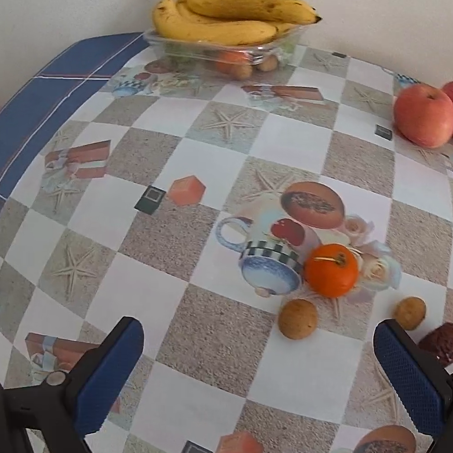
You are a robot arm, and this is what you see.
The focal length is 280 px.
- Confirm or deny: the small brown round fruit at [297, 316] is wider than 0.5 inches. Answer in JSON.
- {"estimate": true}
- What's the camera's distance to the small brown round fruit at [297, 316]? Use inches. Answer in JSON.
- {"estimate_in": 6.4}
